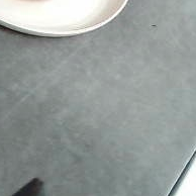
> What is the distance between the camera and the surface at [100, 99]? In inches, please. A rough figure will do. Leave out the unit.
16
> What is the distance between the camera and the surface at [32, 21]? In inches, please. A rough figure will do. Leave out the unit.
16
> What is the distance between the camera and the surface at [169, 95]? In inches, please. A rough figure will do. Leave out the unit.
18
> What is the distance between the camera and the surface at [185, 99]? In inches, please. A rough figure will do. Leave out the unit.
18
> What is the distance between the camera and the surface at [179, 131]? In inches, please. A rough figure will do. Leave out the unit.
17
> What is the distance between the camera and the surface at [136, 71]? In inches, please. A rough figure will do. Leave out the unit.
17
